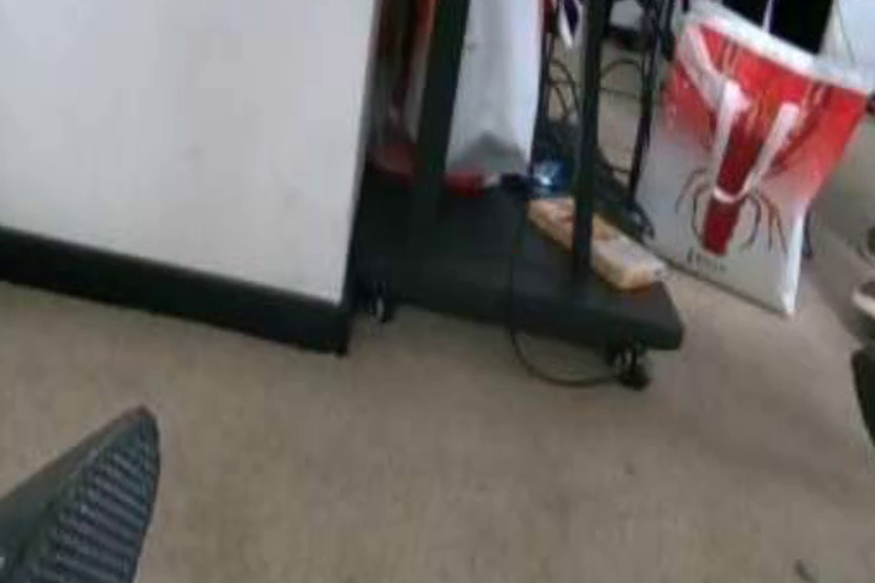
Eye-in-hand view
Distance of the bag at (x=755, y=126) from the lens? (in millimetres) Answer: 1251 mm
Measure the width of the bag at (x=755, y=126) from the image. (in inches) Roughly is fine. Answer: 10 in
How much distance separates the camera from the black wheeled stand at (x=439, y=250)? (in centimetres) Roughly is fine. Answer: 102 cm
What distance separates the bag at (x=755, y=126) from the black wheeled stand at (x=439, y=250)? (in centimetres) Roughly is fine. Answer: 55 cm
